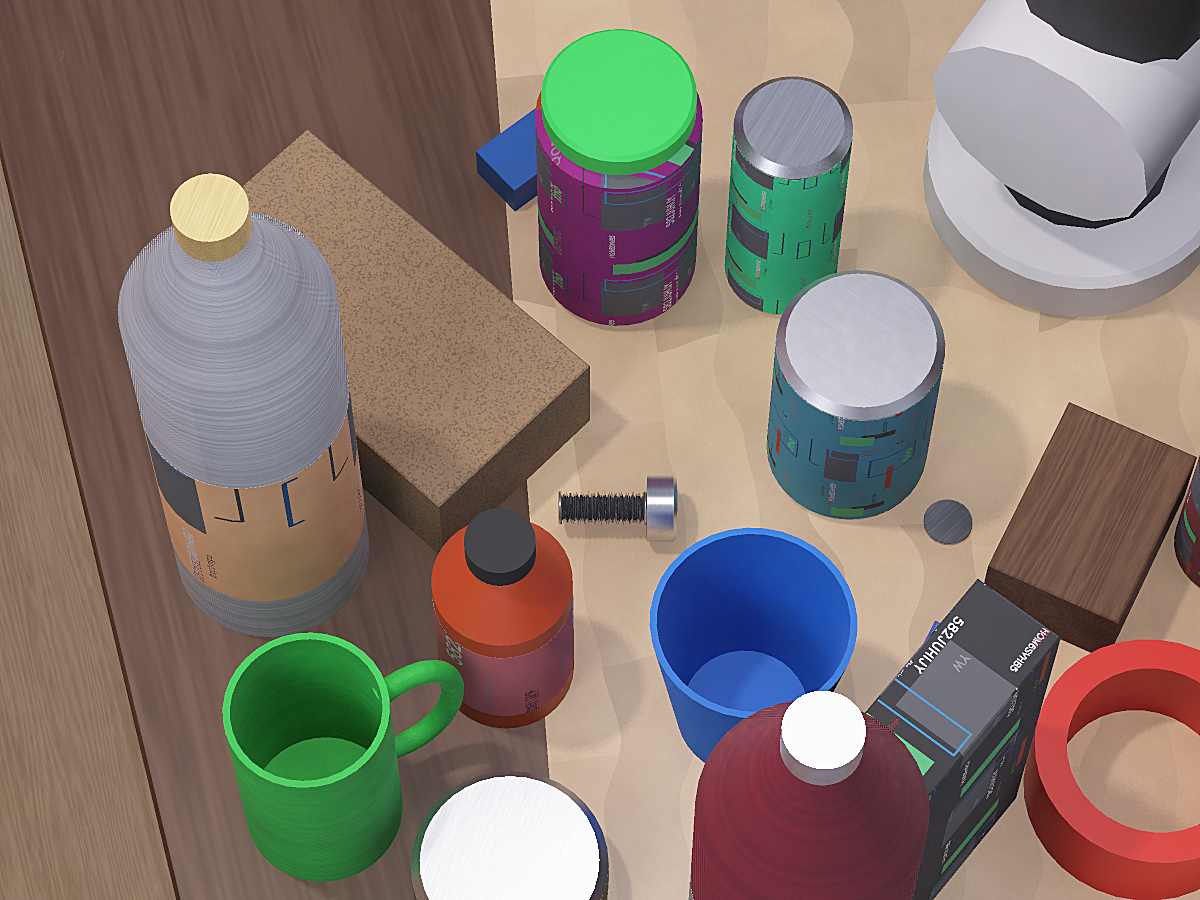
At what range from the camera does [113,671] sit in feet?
8.85

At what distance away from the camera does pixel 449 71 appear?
1.82 metres

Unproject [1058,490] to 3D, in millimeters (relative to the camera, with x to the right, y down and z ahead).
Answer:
(205, 18, 1668)

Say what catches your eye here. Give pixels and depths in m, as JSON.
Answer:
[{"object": "box", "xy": [426, 351], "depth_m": 1.684}, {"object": "mug", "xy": [319, 734], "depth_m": 1.653}]

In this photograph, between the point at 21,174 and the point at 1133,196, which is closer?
the point at 1133,196

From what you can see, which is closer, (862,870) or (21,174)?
(862,870)

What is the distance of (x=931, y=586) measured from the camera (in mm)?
1694

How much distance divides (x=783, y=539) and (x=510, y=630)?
124mm

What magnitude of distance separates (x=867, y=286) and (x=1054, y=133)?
0.11m

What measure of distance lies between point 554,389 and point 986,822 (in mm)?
273

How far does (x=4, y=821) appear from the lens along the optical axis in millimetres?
2647

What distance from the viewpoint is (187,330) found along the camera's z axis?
4.780 feet

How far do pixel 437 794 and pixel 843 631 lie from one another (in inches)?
7.87

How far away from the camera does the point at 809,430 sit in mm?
1638

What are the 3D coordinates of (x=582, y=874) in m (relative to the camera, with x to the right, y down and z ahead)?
(-0.007, 0.182, 1.596)

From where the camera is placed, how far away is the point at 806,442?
1649 mm

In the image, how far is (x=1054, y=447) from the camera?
1678mm

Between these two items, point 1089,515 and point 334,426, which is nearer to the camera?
point 334,426
